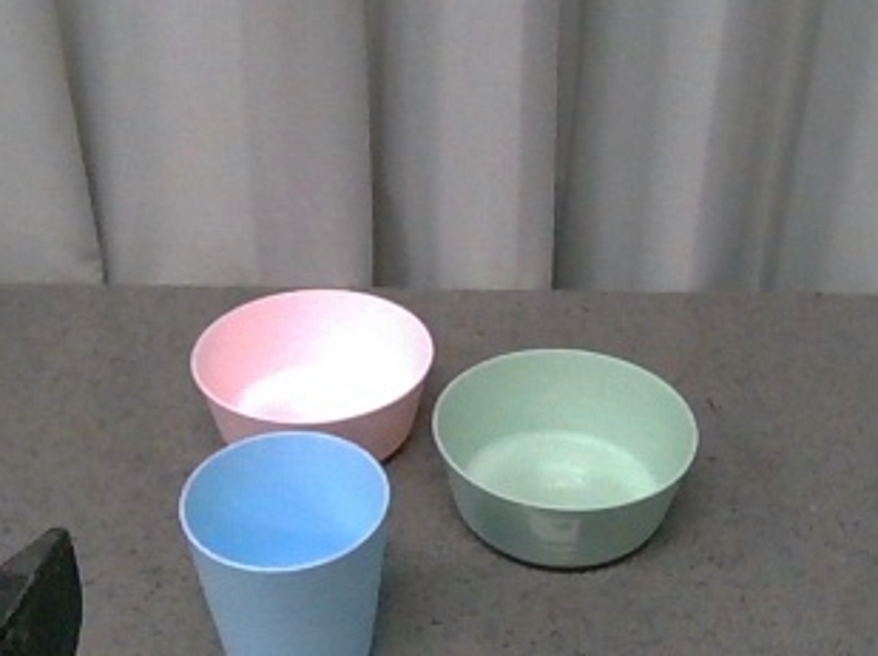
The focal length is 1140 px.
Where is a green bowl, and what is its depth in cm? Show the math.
Pixel: (569, 447)
Opposite edges: (444, 458), (691, 458)
Size in the image = 691 - 444 = 247 px
True size ≈ 11.2 cm
Distance = focal length · true size / size in the image = 1140 · 11.2 / 247 = 51.7 cm
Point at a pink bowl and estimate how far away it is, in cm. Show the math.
Pixel: (333, 362)
Opposite edges: (191, 356), (420, 378)
Size in the image = √((420 - 191)² + (378 - 356)²) = 230 px
True size ≈ 11.6 cm
Distance = focal length · true size / size in the image = 1140 · 11.6 / 230 = 57.5 cm
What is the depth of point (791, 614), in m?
0.472
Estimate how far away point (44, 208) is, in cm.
69.0
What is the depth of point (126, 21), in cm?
64.0
